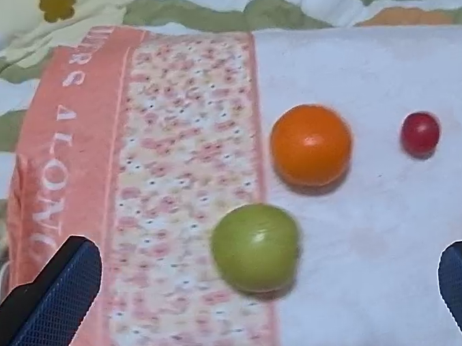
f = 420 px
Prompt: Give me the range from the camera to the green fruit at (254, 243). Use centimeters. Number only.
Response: 23.0

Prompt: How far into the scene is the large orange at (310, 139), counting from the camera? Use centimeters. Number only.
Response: 27.5

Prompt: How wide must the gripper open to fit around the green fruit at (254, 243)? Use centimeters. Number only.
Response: 5.1

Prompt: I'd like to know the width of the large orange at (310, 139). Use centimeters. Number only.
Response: 5.5

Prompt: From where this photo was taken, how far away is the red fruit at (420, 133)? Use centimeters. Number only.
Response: 30.4

